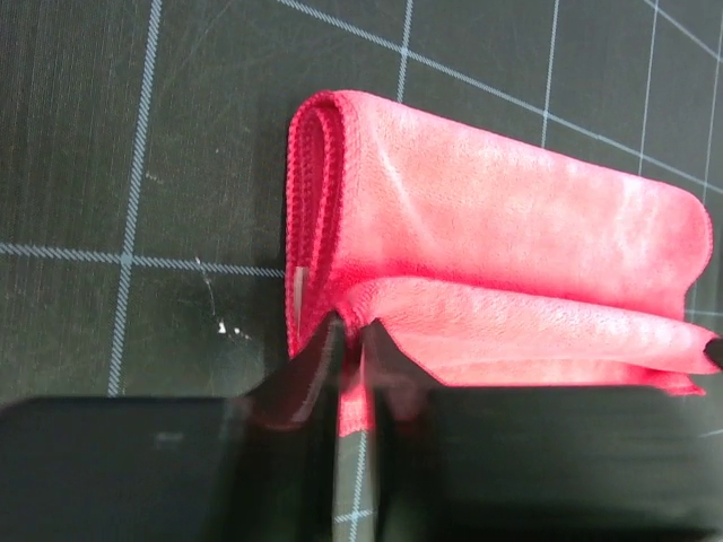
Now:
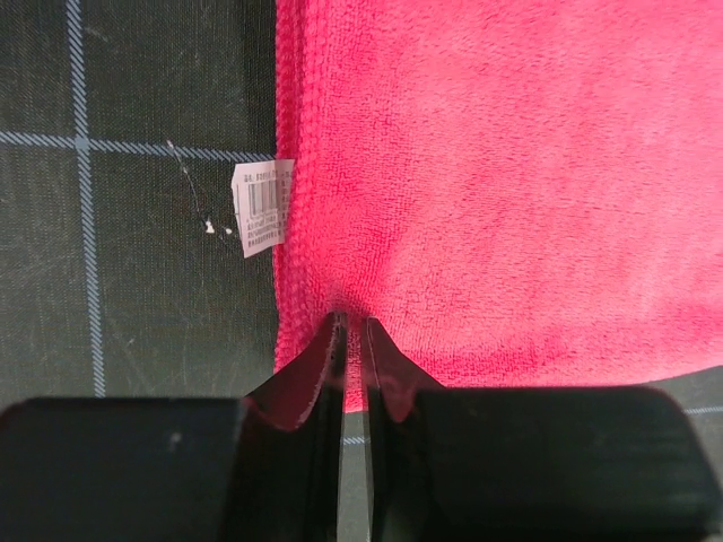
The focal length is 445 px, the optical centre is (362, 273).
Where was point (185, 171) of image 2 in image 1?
[207, 282]
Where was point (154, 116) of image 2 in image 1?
[188, 239]
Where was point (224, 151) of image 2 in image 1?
[239, 267]
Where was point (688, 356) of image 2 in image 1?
hidden
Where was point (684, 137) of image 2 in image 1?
[539, 258]
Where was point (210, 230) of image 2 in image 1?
[222, 331]
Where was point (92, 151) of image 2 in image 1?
[133, 265]
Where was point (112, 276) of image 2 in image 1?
[133, 373]
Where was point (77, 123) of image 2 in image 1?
[125, 243]
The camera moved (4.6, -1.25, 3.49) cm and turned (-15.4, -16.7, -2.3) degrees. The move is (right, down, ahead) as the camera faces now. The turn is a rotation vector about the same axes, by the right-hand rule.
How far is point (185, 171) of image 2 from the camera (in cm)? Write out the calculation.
In image 1: (207, 282)
Lens distortion: small
Without the rotation = (207, 282) rotated by (15.4, 16.7, 2.3) degrees = (343, 159)
Shift in x = 343 - 185 = 158 px
Pixels from centre = 343 - 362 = -19 px
Depth = (focal length · move right - pixels from centre · move ahead) / shift = (445 · 4.6 - (-19) · 3.49) / 158 = (2047 - (-66.31)) / 158 = 2113.31 / 158 = 13.4 cm
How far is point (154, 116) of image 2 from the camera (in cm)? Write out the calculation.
In image 1: (188, 239)
Lens distortion: small
Without the rotation = (188, 239) rotated by (15.4, 16.7, 2.3) degrees = (325, 115)
Shift in x = 325 - 154 = 171 px
Pixels from centre = 325 - 362 = -37 px
Depth = (focal length · move right - pixels from centre · move ahead) / shift = (445 · 4.6 - (-37) · 3.49) / 171 = (2047 - (-129.13)) / 171 = 2176.13 / 171 = 12.7 cm
